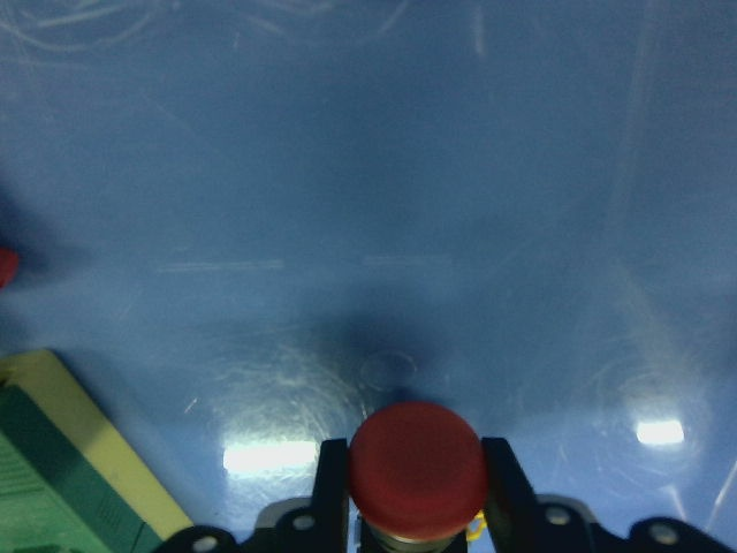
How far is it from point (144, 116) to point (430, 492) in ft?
0.36

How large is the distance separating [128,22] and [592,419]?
6.47 inches

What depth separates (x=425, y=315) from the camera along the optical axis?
146 mm

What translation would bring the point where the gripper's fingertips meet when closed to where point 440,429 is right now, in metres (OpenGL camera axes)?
(0.006, 0.017, 0.016)

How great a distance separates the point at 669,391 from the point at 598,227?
0.07 m

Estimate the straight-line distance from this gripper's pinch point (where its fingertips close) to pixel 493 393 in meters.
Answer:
0.03

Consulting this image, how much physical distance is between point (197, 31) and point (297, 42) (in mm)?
20

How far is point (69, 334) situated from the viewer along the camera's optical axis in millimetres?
152

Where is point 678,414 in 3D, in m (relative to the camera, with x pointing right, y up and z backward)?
(0.096, -0.042, -0.167)

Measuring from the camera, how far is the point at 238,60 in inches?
4.24

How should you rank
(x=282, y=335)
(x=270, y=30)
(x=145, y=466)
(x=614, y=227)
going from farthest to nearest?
(x=145, y=466) > (x=282, y=335) > (x=614, y=227) > (x=270, y=30)

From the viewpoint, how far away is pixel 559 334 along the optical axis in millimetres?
149

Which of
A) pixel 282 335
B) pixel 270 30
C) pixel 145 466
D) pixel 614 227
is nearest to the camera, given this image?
pixel 270 30

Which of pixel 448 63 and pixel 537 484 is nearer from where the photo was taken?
pixel 448 63

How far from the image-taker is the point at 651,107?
0.11 metres

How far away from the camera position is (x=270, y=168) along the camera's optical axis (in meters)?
0.12

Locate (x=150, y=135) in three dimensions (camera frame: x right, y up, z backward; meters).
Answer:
(-0.049, 0.031, -0.117)

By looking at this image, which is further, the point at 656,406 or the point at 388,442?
the point at 656,406

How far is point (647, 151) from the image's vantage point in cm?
11.8

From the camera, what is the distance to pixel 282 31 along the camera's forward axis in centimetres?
10.5

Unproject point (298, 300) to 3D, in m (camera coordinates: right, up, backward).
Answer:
(-0.020, -0.006, -0.143)

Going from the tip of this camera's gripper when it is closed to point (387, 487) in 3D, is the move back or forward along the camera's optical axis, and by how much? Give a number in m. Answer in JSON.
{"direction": "back", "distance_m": 0.026}

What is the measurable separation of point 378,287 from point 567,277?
0.160ft

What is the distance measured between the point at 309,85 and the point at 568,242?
0.235 feet

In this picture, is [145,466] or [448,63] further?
[145,466]

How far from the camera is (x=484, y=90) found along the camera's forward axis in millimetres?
110

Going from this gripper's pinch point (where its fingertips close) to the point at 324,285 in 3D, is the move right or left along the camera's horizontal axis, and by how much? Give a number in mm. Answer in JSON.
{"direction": "left", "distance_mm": 25}
